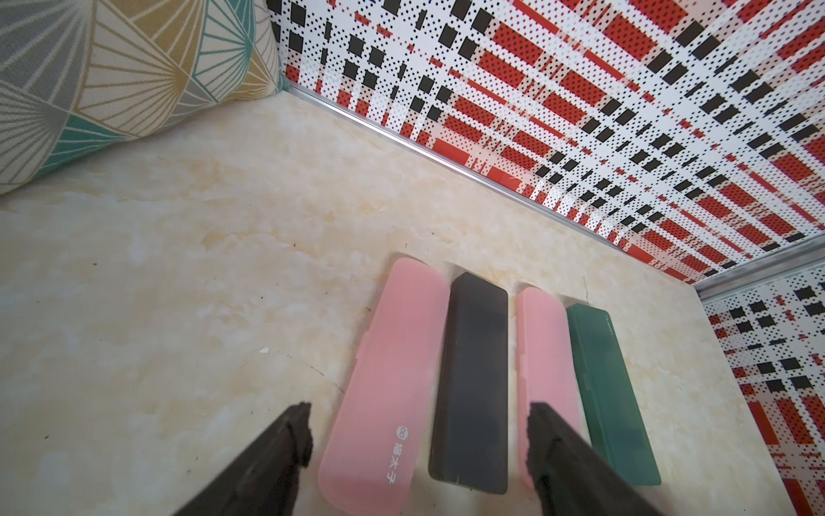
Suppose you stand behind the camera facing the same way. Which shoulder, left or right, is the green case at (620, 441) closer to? right
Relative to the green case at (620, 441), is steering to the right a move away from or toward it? toward
